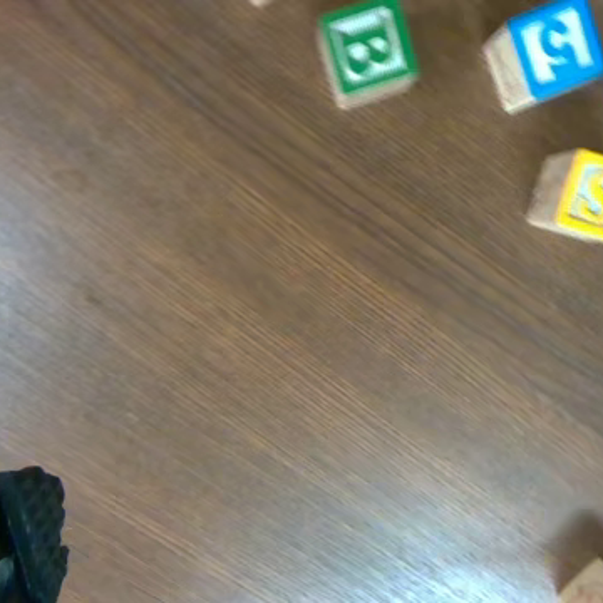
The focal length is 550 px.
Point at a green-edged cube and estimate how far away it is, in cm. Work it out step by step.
Pixel: (365, 41)
Edges: (326, 64), (409, 39)
Span in pixels = sqrt((409 - 326)^2 + (64 - 39)^2) = 87 px
Actual span ≈ 3.2 cm
Distance = focal length * actual span / span in pixels = 550 * 3.2 / 87 = 20.2 cm
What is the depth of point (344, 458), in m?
0.261
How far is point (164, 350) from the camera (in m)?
0.252
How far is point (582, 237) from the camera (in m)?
0.245
